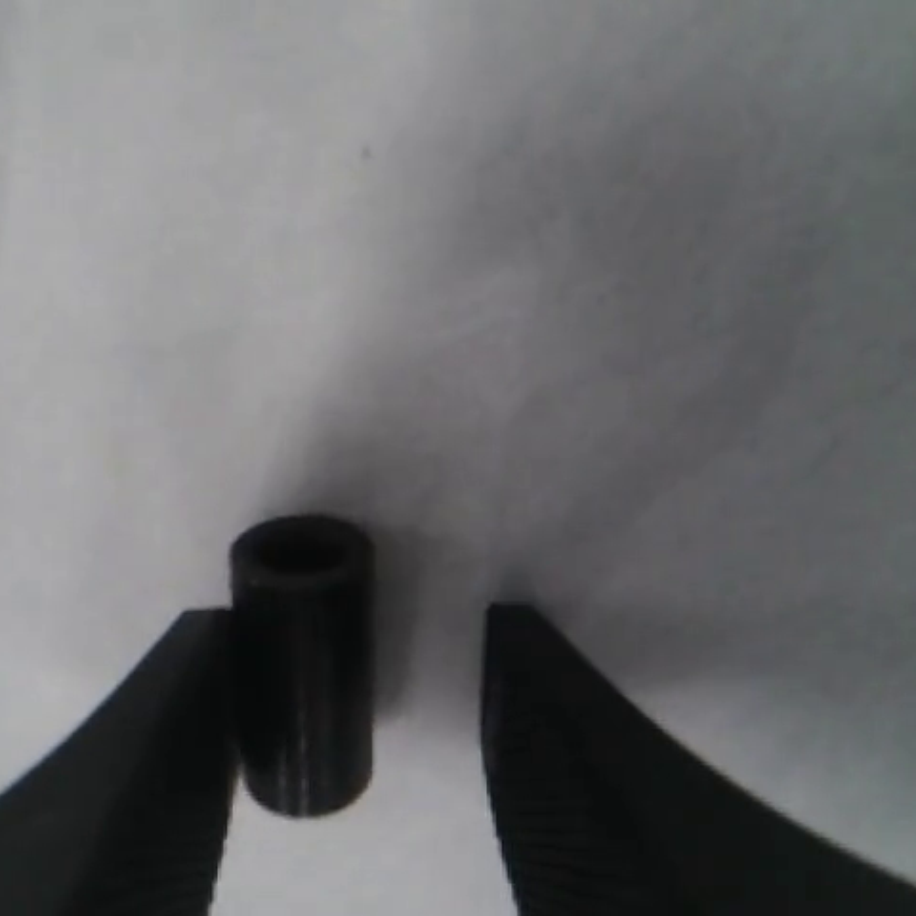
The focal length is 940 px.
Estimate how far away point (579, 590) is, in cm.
12.7
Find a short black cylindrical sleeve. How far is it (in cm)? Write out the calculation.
Location: (304, 668)
Edges: (302, 516), (302, 817)
Apparent size = 817 - 516 = 301 px
Physical size ≈ 3.8 cm
Depth = focal length * physical size / apparent size = 940 * 3.8 / 301 = 11.9 cm
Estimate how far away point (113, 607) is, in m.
0.144
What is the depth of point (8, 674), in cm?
15.3
